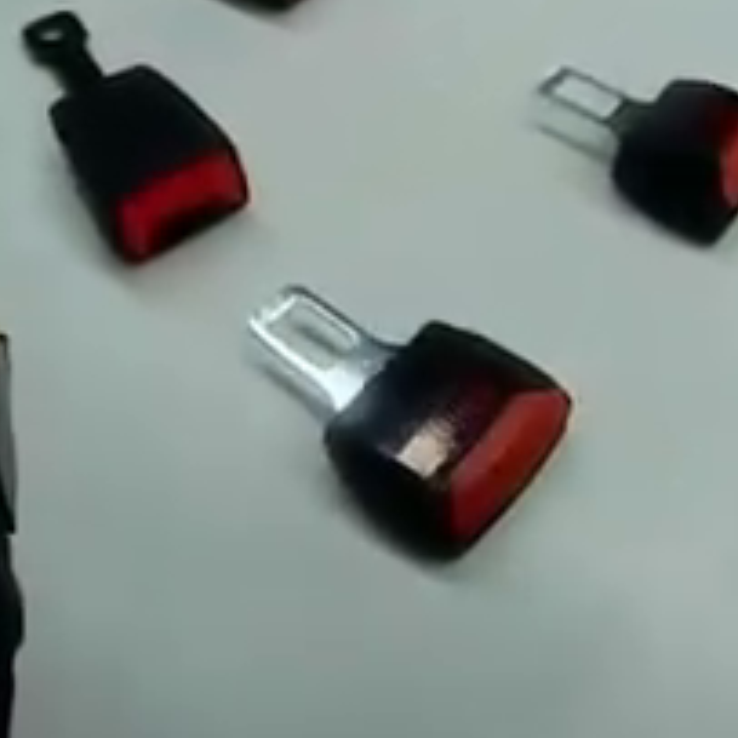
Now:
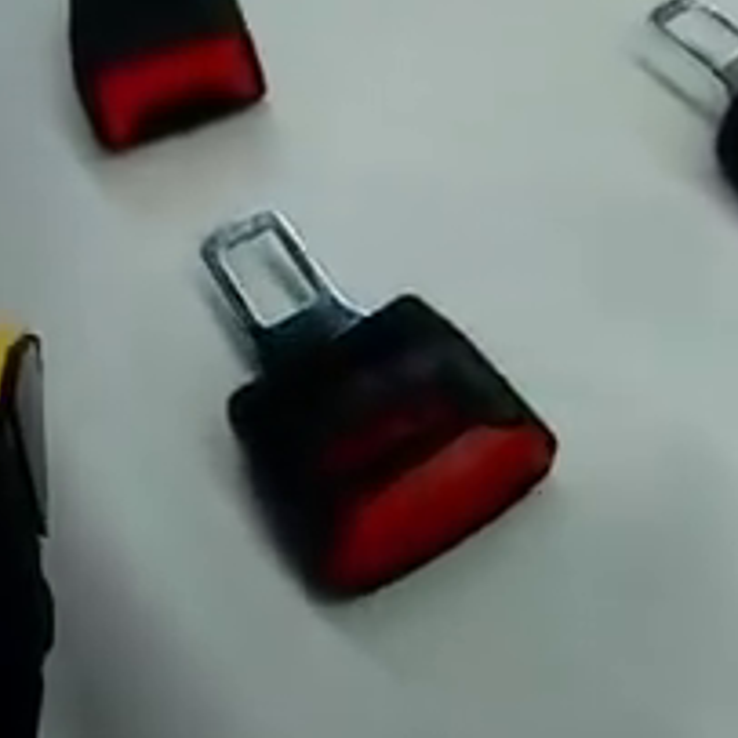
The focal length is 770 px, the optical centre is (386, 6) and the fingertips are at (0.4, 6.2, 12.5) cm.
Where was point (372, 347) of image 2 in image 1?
[420, 366]
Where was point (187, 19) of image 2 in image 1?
[179, 147]
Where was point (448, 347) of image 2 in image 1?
[483, 351]
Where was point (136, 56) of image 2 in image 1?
[144, 182]
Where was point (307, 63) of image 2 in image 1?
[272, 168]
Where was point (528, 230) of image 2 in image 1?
[490, 264]
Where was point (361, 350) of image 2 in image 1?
[417, 367]
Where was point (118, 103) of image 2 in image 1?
[136, 223]
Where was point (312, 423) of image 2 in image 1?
[399, 426]
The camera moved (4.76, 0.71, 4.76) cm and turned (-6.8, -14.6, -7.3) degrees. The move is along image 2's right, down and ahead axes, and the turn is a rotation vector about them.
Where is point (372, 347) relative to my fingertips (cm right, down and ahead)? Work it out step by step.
In image 1: (420, 366)
Lens distortion: large, but it mostly cancels out here
Without the rotation = (420, 366) rotated by (6.8, 14.6, 7.3) degrees = (575, 284)
Shift in x = 575 - 372 = 203 px
Pixels from centre = 575 - 386 = 189 px
Depth = (focal length × move right - pixels from centre × move ahead) / shift = (770 × 4.76 - 189 × 4.76) / 203 = (3665.2 - 899.64) / 203 = 2765.56 / 203 = 13.6 cm
Right of the camera ≈ -0.3 cm
Down from the camera ≈ 6.5 cm
Offset = (right, down, depth) - fingertips = (-0.3, 6.5, 13.6) - (0.4, 6.2, 12.5) = (-0.7, 0.3, 1.1) cm
Between the fingers? maybe
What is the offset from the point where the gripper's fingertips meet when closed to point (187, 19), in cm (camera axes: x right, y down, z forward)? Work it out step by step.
In image 1: (179, 147)
Lens distortion: small
Without the rotation = (179, 147) rotated by (6.8, 14.6, 7.3) degrees = (371, 37)
Shift in x = 371 - 187 = 184 px
Pixels from centre = 371 - 386 = -15 px
Depth = (focal length × move right - pixels from centre × move ahead) / shift = (770 × 4.76 - (-15) × 4.76) / 184 = (3665.2 - (-71.4)) / 184 = 3736.6 / 184 = 20.3 cm
Right of the camera ≈ -5.4 cm
Down from the camera ≈ 0.4 cm
Offset = (right, down, depth) - fingertips = (-5.4, 0.4, 20.3) - (0.4, 6.2, 12.5) = (-5.8, -5.8, 7.8) cm
Between the fingers? no
